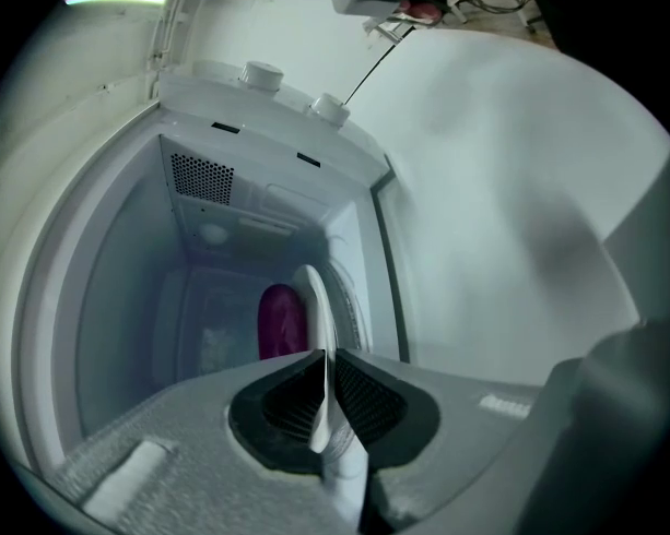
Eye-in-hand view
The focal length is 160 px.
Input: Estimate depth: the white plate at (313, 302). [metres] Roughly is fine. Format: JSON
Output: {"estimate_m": 0.15}
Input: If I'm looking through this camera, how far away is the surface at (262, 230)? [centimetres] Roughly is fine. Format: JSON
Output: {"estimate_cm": 19}
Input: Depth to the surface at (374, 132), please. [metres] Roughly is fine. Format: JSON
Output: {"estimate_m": 0.22}
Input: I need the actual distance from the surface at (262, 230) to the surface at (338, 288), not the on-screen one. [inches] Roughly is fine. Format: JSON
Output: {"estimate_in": 5}
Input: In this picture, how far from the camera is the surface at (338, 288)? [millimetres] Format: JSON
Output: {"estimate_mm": 157}
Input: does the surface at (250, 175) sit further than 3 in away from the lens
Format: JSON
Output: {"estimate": true}
